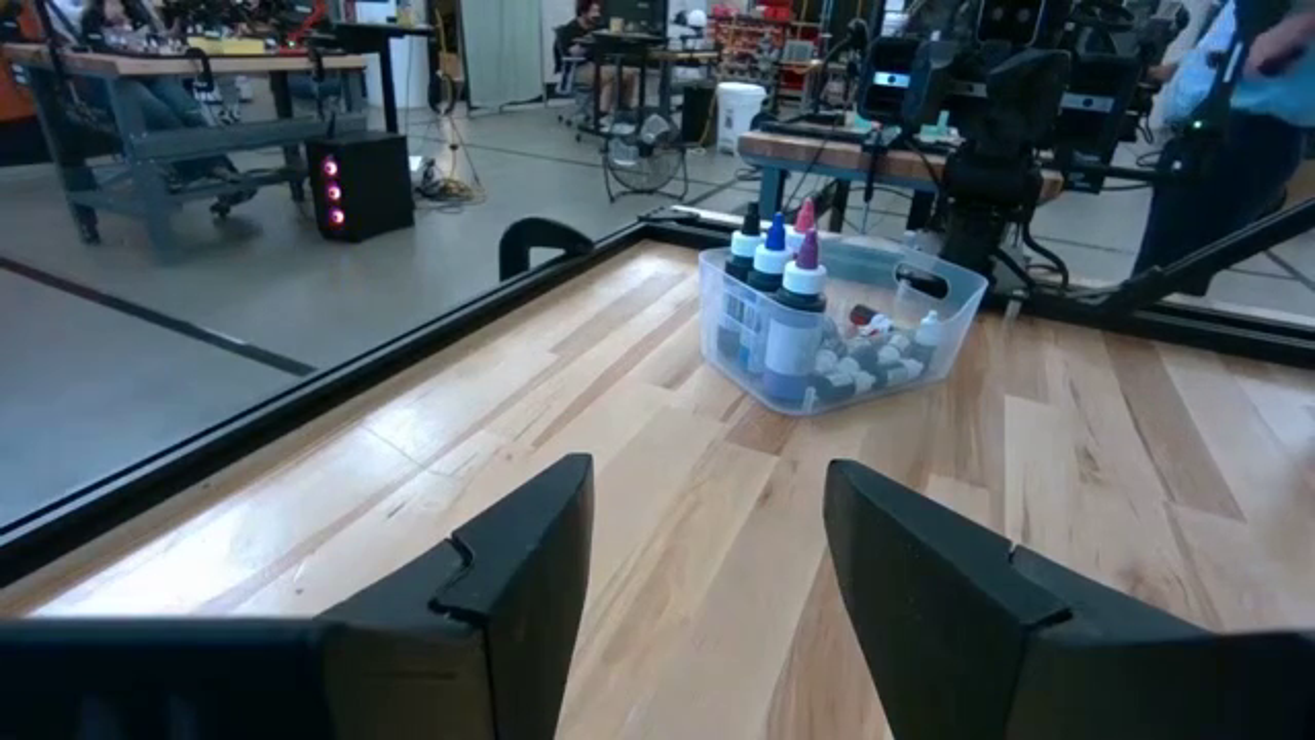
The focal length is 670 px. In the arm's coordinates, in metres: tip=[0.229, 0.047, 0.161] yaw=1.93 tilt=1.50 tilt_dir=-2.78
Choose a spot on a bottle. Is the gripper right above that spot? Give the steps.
Bottle: at (796, 327)
Going straight down, the gripper lands: below the picture
Gap right in the picture ≈ 0.083 m
Gap up in the picture ≈ 0.328 m
Picture right, in the arm's axes = (cos(yaw), sin(yaw)) = (cos(1.93), sin(1.93)) = (-0.352, 0.936)
Picture up, in the arm's axes = (-sin(yaw), cos(yaw)) = (-0.936, -0.352)
Move = gap right × picture right + gap up × picture up = 0.083 × (-0.352, 0.936) + 0.328 × (-0.936, -0.352) = (-0.336, -0.038) m
Target = tip + move = (0.229, 0.047) + (-0.336, -0.038) = (-0.107, 0.009) m
Distance to move = √((-0.336)² + (-0.038)²) = 0.338 m
Lined up (within 0.02 m)? 0.338 ≥ 0.02, so no
